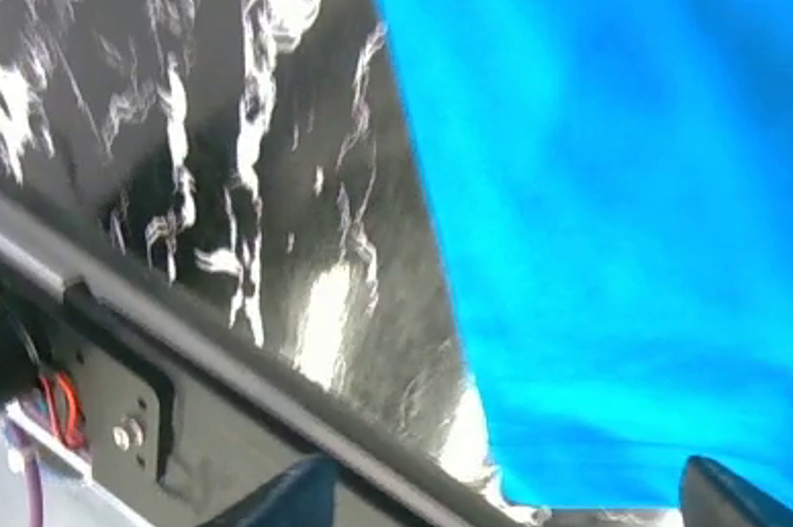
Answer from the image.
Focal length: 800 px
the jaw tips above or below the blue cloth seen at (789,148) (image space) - below
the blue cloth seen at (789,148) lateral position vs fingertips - right by 6.6 cm
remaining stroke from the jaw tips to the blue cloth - 7.6 cm
